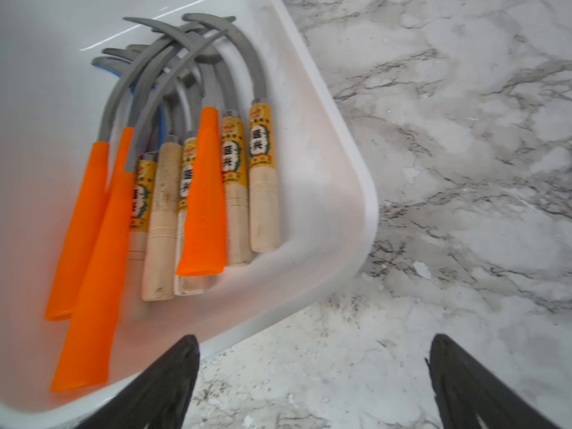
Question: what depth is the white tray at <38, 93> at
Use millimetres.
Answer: Maybe 232 millimetres.

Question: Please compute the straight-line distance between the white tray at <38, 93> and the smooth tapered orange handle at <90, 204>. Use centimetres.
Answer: Roughly 13.8 centimetres.

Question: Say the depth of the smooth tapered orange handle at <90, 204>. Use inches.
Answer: Depth: 7.6 inches.

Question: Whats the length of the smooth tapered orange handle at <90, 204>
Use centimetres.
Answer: Approximately 14.0 centimetres.

